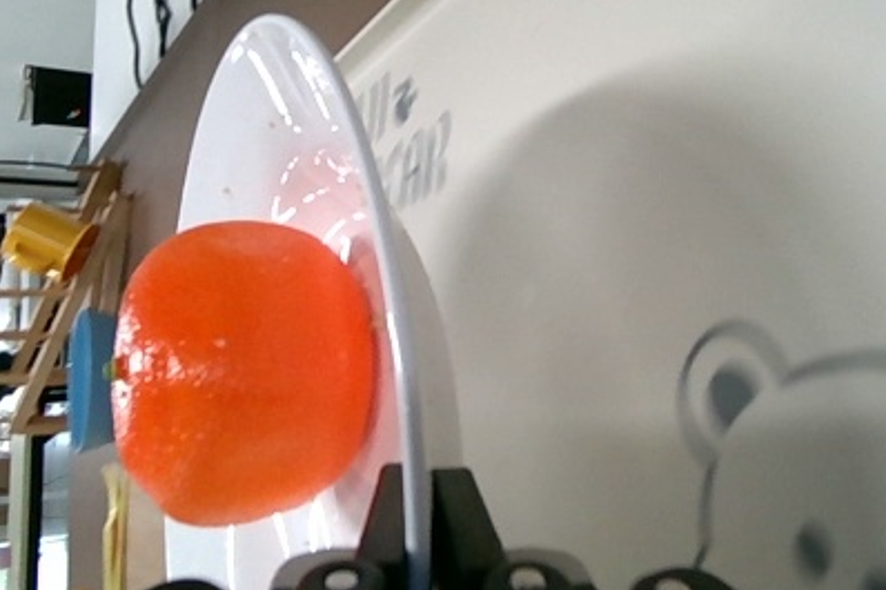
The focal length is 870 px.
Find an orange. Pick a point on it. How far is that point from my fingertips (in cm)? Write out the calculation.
Where the fingertips would meet: pixel (441, 520), depth: about 16.4 cm
Orange: pixel (241, 386), depth: about 19.2 cm
Ahead = object depth - fingertip depth = 19.2 - 16.4 = 2.8 cm
Right of the fingertips: about -4.6 cm
Down from the fingertips: about -2.0 cm
Total distance = sqrt(ahead^2 + right^2 + down^2) = sqrt(2.8^2 + (-4.6)^2 + (-2.0)^2) = 5.7 cm
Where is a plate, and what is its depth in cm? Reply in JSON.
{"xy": [281, 152], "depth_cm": 24.6}
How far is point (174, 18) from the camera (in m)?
0.824
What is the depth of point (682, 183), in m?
0.225
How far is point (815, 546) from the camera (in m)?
0.185
